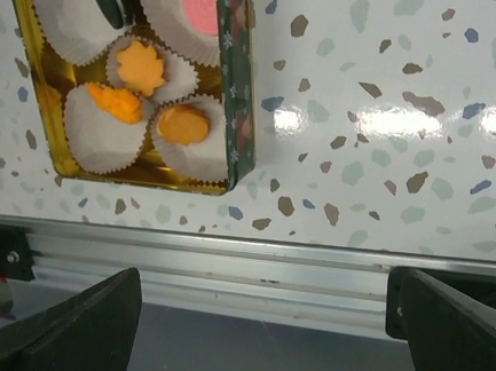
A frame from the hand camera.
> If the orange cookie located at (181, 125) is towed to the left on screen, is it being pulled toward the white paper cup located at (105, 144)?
yes
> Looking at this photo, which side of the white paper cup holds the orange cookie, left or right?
right
